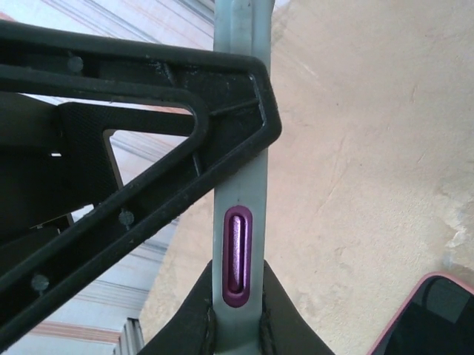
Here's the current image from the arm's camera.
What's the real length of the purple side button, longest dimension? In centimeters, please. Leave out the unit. 2.3
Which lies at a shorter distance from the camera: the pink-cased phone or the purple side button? purple side button
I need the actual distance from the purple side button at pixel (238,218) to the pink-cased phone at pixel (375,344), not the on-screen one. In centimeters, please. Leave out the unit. 18.3
